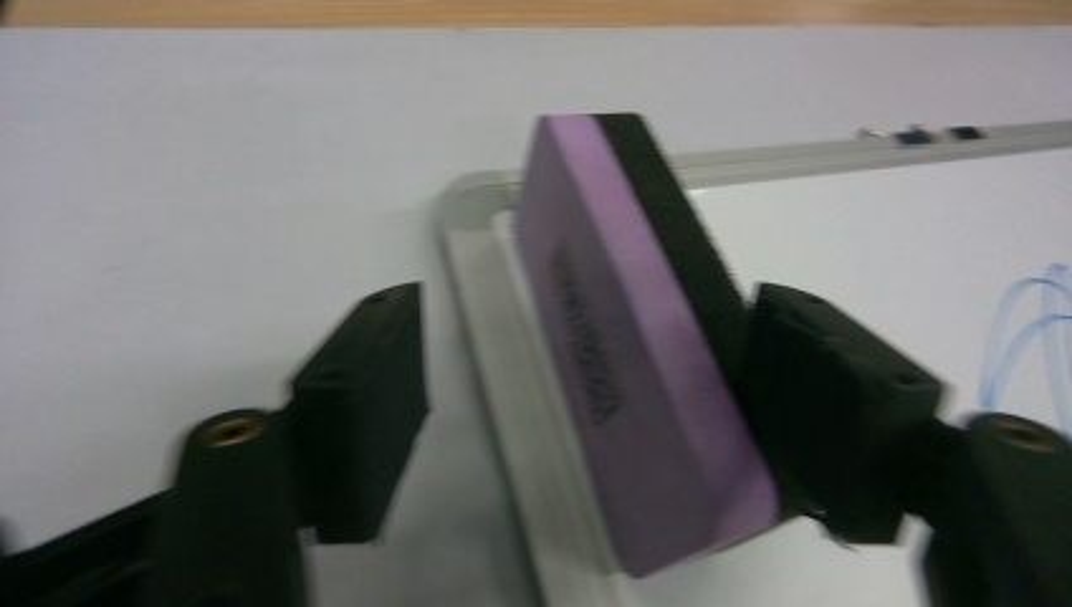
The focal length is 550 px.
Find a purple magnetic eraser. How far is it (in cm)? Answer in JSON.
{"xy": [686, 494], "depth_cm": 9.9}
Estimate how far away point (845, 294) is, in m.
0.190
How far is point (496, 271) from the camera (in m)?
0.170
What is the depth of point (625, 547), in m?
0.125
